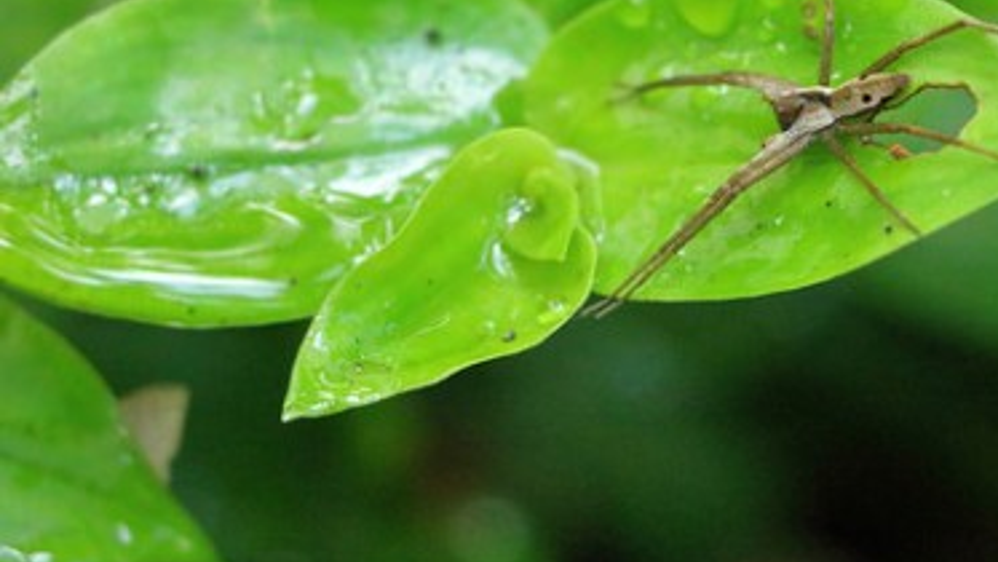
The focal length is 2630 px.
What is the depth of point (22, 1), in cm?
22.4
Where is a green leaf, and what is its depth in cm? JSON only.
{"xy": [737, 124], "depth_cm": 19.3}
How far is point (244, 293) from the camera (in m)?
0.188
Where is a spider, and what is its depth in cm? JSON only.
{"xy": [814, 127], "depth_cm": 18.9}
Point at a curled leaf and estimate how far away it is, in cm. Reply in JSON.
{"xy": [456, 279], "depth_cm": 18.8}
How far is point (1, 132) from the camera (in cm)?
19.0
